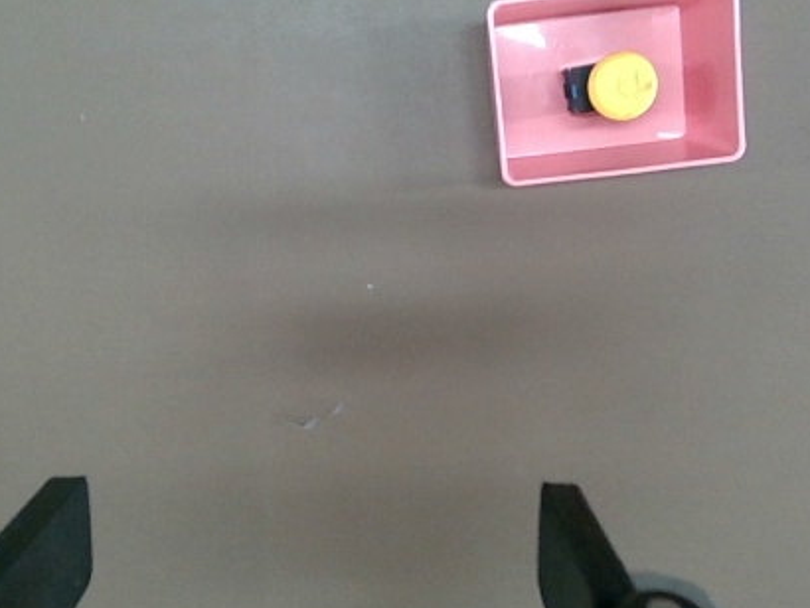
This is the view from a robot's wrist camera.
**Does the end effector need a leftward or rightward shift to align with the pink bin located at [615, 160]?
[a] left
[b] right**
b

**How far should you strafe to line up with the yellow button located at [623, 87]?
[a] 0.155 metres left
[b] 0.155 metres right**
b

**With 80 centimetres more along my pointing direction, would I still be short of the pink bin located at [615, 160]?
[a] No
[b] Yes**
a

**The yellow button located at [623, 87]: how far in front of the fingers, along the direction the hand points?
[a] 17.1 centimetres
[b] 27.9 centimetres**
b

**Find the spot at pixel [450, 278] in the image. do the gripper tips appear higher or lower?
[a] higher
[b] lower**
b

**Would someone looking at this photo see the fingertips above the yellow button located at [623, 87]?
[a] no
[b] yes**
a

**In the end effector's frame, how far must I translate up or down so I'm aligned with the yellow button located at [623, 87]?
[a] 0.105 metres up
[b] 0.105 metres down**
a

